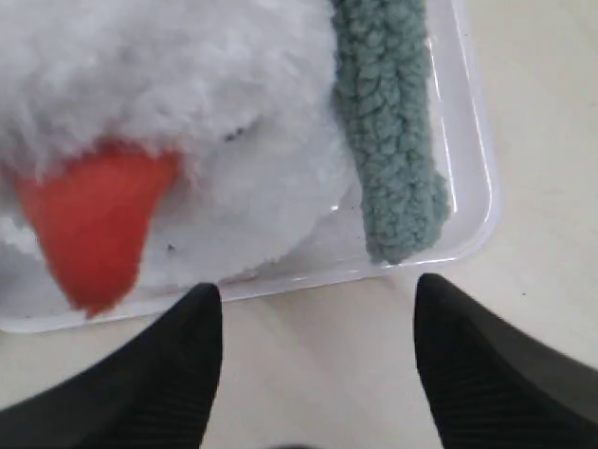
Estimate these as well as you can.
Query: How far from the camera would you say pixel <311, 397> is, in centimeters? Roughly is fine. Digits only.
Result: 24
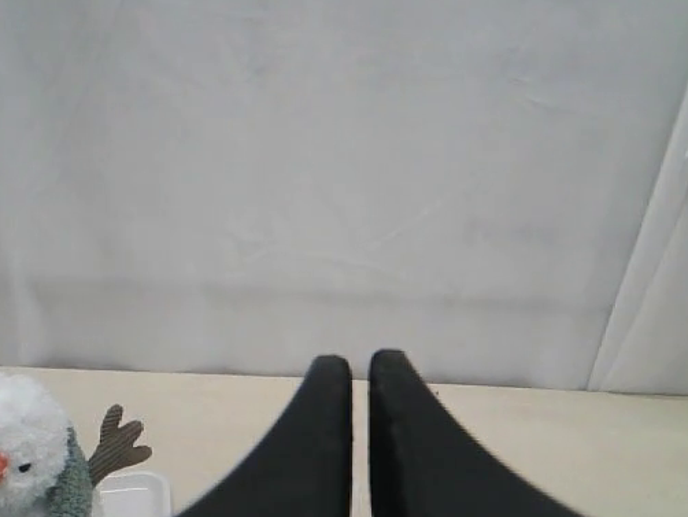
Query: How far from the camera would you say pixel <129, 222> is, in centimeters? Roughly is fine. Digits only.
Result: 82
